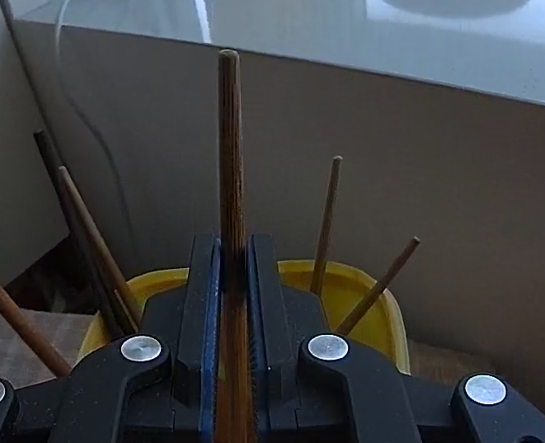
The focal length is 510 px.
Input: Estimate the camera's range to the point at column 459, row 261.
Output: 12.9 in
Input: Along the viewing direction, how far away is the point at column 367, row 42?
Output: 12.5 in
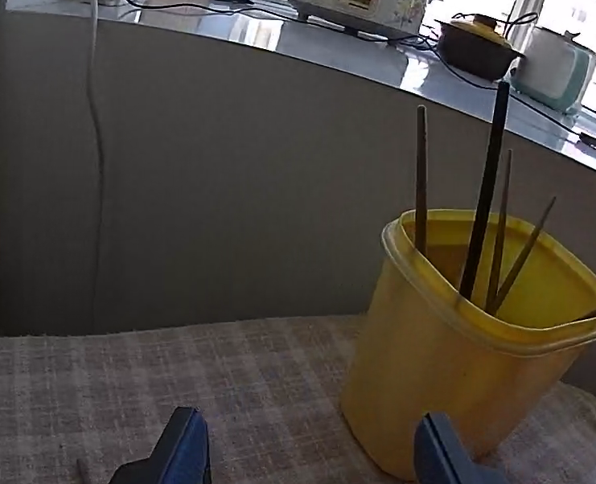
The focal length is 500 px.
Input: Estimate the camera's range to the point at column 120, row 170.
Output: 17.8 in
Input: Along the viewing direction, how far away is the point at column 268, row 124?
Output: 16.5 in
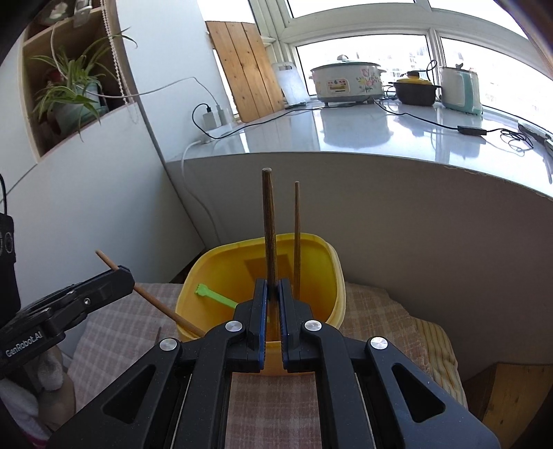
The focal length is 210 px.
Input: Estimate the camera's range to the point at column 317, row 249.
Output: 7.7 in
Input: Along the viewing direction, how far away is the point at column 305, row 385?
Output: 7.8 in
